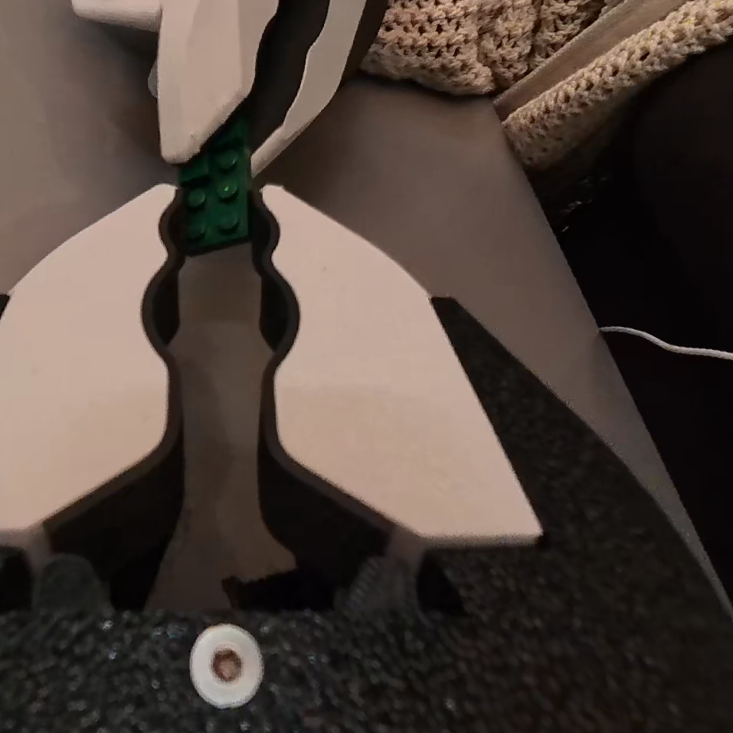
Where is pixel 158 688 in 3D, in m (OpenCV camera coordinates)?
(-0.017, 0.024, 0.052)

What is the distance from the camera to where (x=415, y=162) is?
0.980ft

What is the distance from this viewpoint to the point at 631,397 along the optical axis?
0.983 ft

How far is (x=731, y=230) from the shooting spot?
24.9cm

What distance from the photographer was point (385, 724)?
0.055 meters

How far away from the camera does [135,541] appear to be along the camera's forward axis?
74mm

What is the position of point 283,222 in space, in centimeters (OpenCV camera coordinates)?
(-1.6, -2.7, 10.9)

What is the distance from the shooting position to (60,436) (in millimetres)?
70

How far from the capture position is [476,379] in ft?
0.291

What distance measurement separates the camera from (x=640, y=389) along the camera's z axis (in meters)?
0.299

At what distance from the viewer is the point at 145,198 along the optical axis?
0.108 m
